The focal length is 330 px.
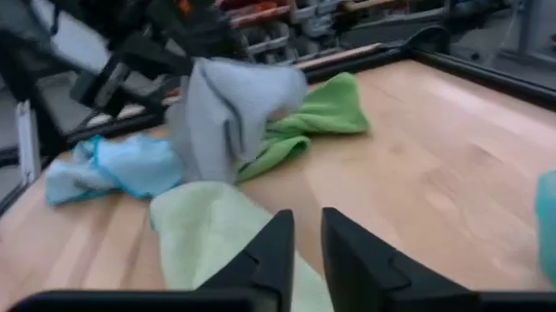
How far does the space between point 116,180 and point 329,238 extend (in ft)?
1.313

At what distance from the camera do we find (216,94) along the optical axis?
28.6cm

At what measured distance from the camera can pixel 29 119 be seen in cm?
58.1

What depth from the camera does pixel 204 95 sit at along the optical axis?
288 mm

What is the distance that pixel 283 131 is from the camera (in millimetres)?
443

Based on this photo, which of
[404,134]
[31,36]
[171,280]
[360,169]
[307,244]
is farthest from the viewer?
[31,36]

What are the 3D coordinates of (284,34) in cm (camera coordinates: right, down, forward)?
(4.0, -80.4, 221.9)

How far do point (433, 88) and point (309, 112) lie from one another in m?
0.214

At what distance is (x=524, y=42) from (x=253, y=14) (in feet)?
7.233

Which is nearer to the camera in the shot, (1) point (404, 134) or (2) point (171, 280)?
(2) point (171, 280)

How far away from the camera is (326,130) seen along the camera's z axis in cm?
45.0

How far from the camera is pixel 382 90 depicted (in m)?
0.564

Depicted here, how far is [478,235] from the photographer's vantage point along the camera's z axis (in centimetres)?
25.9

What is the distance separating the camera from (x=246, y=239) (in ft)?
0.922

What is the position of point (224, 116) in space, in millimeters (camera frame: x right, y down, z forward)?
(-46, -34, 289)

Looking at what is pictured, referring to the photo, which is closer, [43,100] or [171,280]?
[171,280]

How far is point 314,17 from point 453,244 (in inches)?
85.71

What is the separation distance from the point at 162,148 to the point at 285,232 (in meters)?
0.470

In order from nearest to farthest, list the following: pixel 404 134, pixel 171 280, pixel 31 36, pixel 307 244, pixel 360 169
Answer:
pixel 171 280 → pixel 307 244 → pixel 360 169 → pixel 404 134 → pixel 31 36

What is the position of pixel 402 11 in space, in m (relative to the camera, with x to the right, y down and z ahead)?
(0.830, -0.964, 2.248)

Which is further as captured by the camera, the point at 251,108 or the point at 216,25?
the point at 216,25

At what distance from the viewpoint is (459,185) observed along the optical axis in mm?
316

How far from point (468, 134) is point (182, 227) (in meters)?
0.334
